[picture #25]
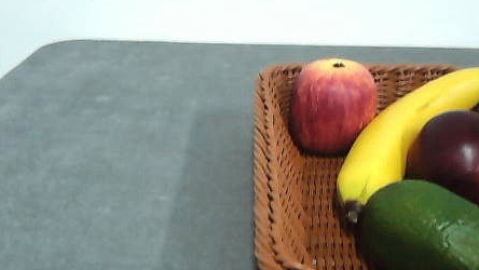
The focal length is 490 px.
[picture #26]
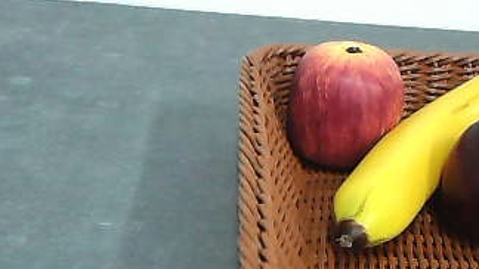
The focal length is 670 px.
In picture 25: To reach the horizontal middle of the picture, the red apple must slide left.
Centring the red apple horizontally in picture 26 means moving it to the left.
